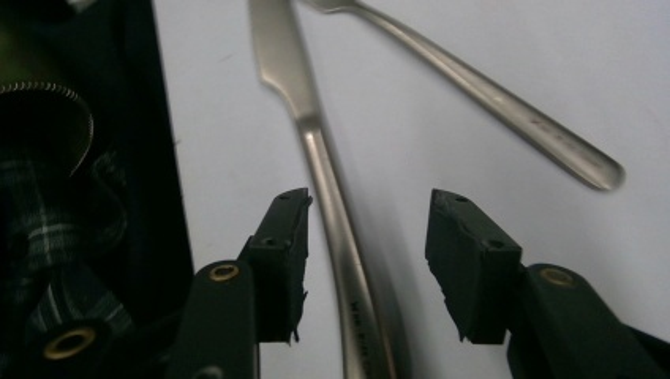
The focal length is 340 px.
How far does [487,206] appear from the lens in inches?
4.96

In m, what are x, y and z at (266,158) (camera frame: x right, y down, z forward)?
(-0.029, -0.013, 0.144)

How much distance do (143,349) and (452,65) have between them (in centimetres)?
14.1

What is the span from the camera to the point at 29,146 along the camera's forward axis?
0.19 metres

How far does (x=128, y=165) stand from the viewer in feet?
0.68

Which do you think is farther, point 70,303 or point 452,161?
point 70,303

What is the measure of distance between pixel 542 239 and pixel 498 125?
46 millimetres

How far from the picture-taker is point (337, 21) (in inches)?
6.17

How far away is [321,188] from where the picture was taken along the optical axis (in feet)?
0.45

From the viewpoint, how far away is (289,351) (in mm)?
124

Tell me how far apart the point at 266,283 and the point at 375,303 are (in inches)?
2.55

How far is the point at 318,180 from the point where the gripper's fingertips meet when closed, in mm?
30

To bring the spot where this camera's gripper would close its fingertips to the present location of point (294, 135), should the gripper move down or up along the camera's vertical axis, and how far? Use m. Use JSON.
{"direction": "up", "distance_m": 0.029}

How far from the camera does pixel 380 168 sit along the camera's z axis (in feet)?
0.45

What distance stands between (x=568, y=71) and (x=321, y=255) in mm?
123

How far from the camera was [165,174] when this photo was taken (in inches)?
8.21

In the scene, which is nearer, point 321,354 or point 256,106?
point 321,354

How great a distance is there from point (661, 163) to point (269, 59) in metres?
0.16

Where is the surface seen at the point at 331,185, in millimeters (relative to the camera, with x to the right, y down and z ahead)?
(-1, -2, 136)

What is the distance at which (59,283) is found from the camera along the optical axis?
0.583 feet

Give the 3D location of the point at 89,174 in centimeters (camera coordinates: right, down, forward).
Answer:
(-15.2, -0.9, 21.1)

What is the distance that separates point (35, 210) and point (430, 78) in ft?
0.68

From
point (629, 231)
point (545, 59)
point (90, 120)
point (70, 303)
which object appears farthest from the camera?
point (90, 120)

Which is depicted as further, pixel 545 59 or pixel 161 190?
pixel 161 190

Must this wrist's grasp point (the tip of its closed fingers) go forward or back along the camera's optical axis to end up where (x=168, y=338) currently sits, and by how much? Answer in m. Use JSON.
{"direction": "back", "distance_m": 0.053}

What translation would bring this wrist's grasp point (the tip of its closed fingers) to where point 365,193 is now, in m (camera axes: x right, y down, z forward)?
(0.003, -0.005, 0.023)

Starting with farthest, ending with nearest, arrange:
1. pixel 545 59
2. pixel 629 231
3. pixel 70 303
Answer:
pixel 70 303 → pixel 545 59 → pixel 629 231
